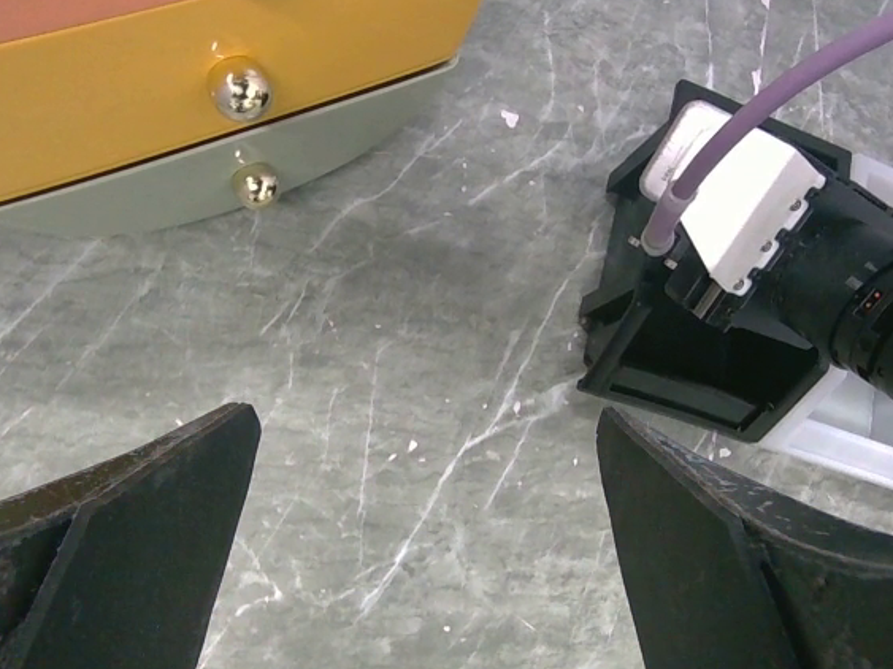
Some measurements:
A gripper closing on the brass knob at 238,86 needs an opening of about 20 mm.
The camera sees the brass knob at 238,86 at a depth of 220 mm.
